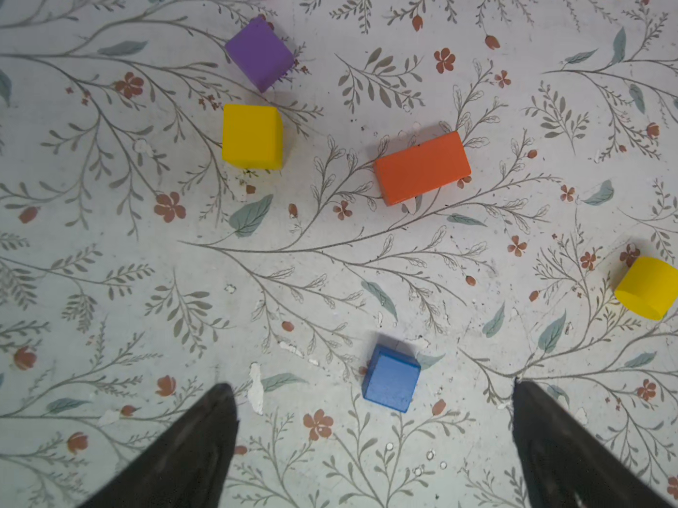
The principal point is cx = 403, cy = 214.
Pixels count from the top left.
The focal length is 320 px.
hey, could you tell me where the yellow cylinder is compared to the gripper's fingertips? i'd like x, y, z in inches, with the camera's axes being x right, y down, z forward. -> 7.4, -0.2, 5.0
